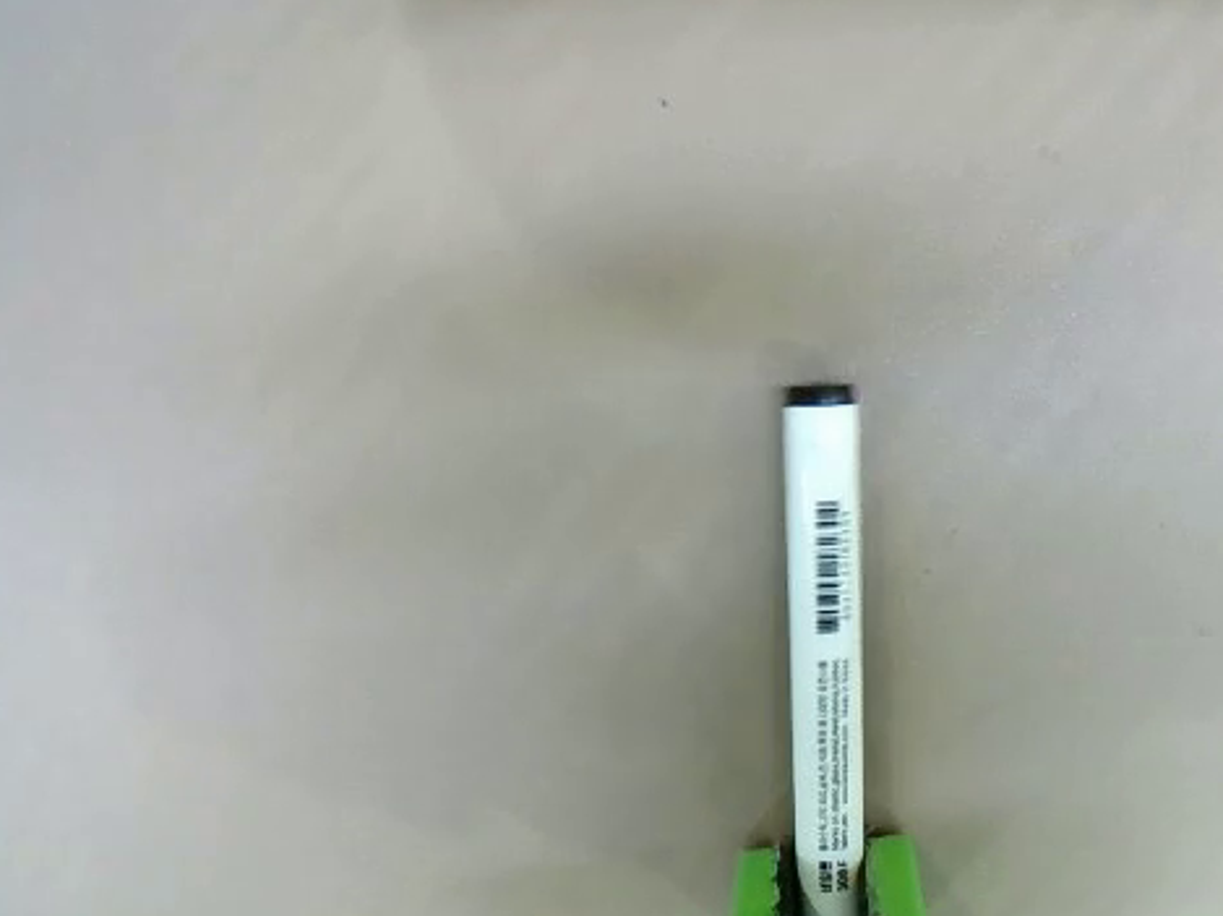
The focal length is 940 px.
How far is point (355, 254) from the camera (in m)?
0.129
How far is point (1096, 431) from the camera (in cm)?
13.5
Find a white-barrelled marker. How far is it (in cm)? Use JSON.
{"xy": [820, 413], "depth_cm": 12.9}
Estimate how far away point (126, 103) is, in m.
0.120
